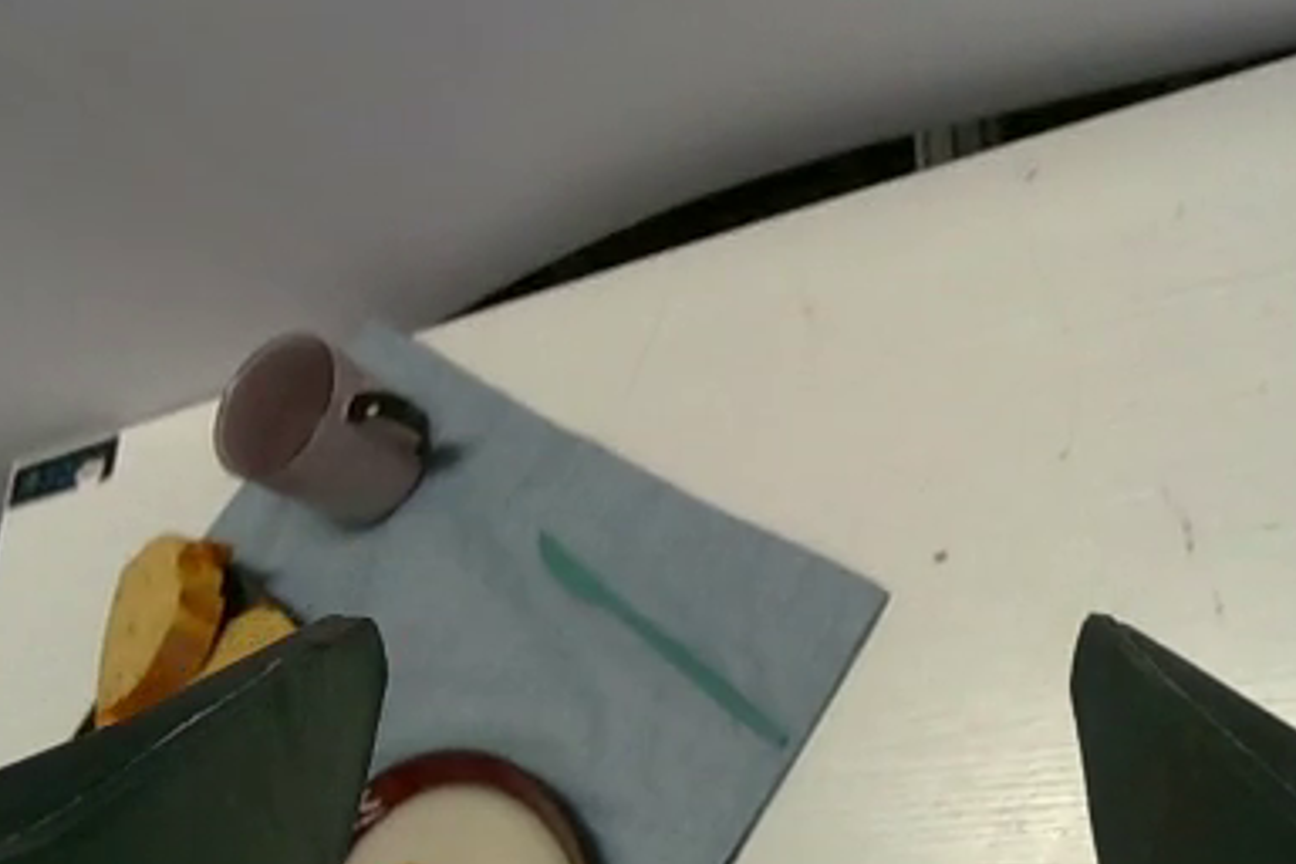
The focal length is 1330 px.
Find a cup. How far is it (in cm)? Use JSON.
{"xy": [312, 430], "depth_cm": 76.6}
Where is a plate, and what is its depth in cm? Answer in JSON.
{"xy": [467, 818], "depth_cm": 66.8}
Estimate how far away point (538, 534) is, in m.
0.72
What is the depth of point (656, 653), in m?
0.66
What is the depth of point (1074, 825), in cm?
54.7
